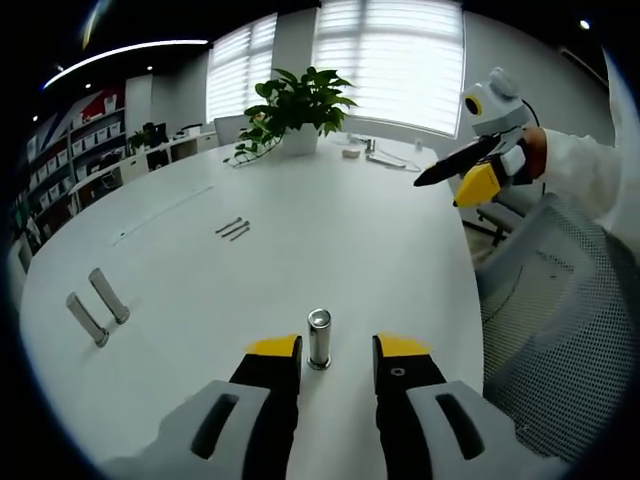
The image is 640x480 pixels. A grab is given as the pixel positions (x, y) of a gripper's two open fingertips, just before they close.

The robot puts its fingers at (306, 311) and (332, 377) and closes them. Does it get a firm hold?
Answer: Yes

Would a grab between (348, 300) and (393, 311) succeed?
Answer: No

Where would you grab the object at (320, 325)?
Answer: [[284, 351], [350, 331]]

